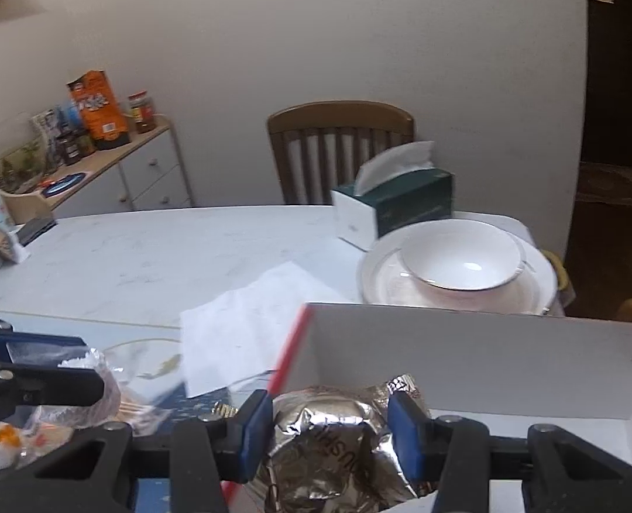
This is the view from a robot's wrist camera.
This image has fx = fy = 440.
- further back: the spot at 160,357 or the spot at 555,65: The spot at 555,65
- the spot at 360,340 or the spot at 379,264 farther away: The spot at 379,264
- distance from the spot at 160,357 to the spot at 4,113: 1127 millimetres
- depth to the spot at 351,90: 1211 millimetres
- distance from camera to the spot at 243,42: 1198 millimetres
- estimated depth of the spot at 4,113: 1035 millimetres
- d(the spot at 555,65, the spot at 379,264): 972 millimetres
